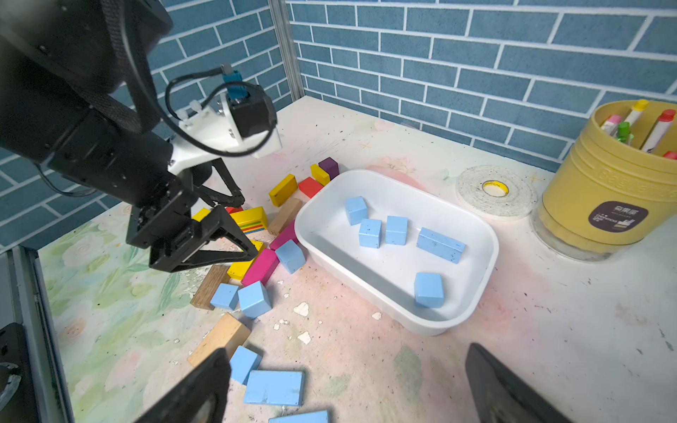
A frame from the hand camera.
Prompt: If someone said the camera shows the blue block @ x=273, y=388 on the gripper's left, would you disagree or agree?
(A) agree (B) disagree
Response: (A)

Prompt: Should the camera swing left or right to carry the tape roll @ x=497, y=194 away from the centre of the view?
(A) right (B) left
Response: (B)

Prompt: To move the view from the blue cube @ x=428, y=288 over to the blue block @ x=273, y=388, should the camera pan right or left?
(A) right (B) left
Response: (B)

